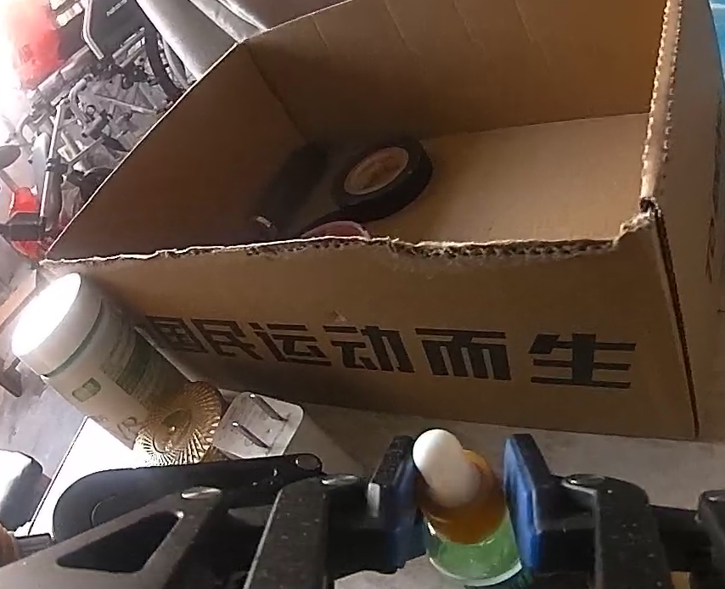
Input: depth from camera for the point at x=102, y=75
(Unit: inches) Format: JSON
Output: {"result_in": 68}
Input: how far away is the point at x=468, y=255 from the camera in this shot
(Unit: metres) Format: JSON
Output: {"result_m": 0.17}
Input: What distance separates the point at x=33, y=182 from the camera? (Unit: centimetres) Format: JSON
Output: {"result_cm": 189}
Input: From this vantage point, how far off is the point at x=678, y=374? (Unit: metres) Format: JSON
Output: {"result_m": 0.18}
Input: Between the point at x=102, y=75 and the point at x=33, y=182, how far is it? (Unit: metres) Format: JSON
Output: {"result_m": 0.45}
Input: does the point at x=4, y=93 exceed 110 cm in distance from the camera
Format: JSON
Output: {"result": true}
